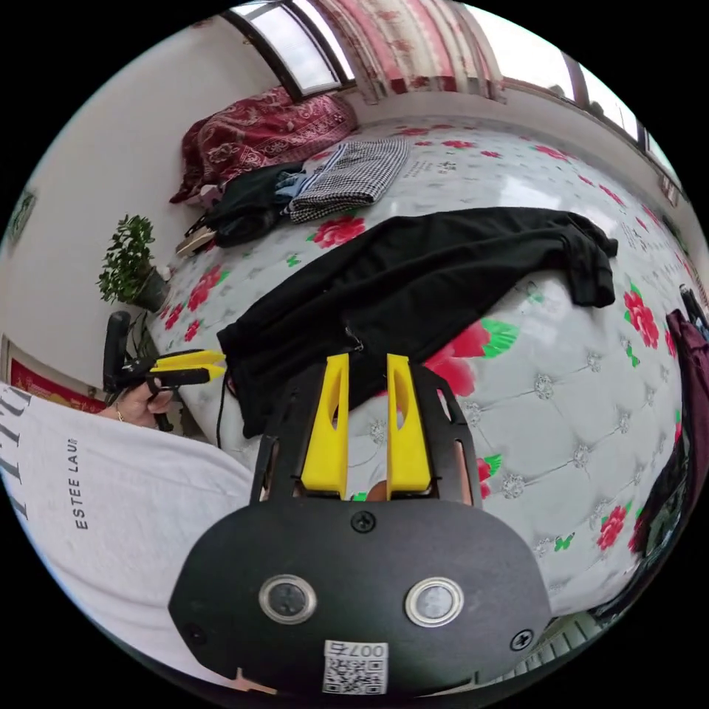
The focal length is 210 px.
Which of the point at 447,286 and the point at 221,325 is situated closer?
the point at 447,286

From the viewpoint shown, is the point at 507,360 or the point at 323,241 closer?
the point at 507,360

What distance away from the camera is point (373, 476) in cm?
24.2

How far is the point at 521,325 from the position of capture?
243 mm

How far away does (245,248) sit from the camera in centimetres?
58.6

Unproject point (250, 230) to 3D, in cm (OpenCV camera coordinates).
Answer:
(-34.5, -42.9, 54.6)

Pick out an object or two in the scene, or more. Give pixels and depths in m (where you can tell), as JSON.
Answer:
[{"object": "black pants", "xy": [413, 288], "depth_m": 0.297}, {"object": "white mattress", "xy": [576, 413]}, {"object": "potted plant", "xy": [129, 262]}]

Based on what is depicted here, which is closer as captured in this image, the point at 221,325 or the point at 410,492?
the point at 410,492

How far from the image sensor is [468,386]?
243mm

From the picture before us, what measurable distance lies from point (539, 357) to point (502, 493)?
0.611ft

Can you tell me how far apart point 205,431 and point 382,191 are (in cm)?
71.1

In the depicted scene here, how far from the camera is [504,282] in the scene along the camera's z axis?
0.855 ft

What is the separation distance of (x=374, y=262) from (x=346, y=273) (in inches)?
2.23

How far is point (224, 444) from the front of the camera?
0.334 metres

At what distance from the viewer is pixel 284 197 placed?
48.7 cm

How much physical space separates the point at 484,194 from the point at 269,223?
616 millimetres

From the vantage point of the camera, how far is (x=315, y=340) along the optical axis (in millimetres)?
336

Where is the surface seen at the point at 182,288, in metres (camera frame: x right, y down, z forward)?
(-0.782, -0.331, 0.704)
